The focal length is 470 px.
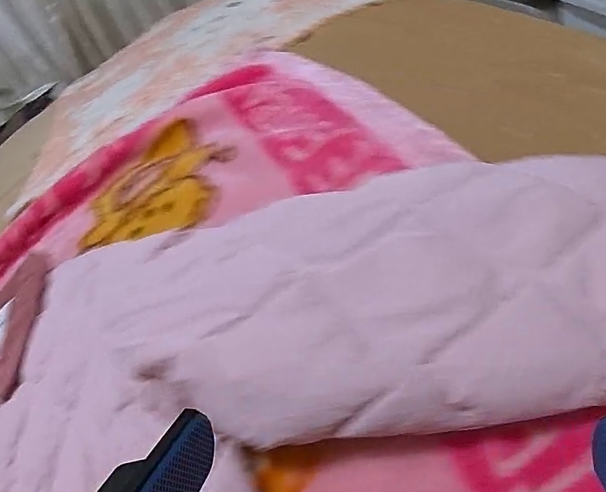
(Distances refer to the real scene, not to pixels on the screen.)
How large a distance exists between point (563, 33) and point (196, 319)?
1.540 feet

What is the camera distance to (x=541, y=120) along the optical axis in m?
0.327

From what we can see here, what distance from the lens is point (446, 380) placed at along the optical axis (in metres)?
0.182

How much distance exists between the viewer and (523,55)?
1.349 ft

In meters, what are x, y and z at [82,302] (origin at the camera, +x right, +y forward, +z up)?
(-0.189, 0.364, -0.043)

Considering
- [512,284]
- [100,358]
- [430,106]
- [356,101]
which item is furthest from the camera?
[356,101]

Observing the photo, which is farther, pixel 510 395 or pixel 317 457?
pixel 317 457

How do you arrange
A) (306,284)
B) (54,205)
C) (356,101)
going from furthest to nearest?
(54,205) → (356,101) → (306,284)

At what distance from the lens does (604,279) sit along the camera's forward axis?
18.6 centimetres

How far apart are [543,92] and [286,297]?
0.959ft

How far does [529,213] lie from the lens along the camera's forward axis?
23.0 cm

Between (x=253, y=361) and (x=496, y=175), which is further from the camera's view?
(x=496, y=175)

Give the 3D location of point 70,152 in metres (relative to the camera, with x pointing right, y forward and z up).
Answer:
(-0.456, 0.816, 0.184)

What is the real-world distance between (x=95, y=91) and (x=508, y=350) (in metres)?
1.246

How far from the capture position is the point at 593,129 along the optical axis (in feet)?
0.980

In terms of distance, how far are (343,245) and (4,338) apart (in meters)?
0.365

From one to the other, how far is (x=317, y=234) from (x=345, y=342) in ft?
0.258

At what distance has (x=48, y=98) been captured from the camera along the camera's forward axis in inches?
84.26

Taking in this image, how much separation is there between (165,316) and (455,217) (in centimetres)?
17.8

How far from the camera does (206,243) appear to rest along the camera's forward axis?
1.076ft

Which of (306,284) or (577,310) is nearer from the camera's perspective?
(577,310)

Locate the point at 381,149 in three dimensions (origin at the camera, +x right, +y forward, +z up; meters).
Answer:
(0.061, 0.367, 0.078)

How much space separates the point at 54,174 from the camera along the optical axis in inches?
30.45
